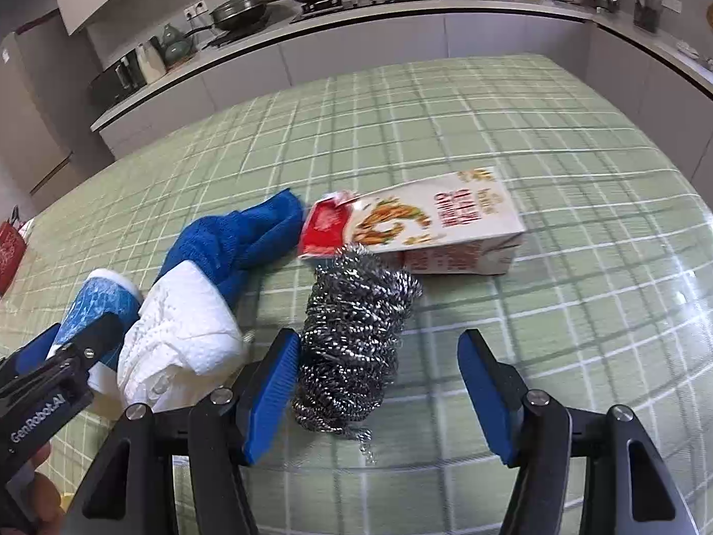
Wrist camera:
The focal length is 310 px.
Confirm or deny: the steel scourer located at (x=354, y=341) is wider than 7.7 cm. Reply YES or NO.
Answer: NO
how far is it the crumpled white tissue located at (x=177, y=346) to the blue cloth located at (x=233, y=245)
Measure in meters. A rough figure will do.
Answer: about 0.07 m
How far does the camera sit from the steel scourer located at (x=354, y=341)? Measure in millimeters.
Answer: about 107 mm
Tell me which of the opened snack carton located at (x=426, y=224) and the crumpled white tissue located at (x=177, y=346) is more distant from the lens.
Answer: the opened snack carton
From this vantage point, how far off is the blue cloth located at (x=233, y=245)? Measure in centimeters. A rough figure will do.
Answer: about 16 cm
